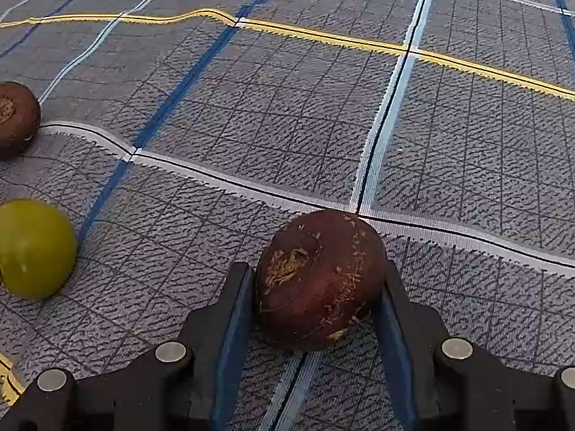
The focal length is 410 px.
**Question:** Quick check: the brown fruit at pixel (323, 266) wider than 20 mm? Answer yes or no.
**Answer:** yes

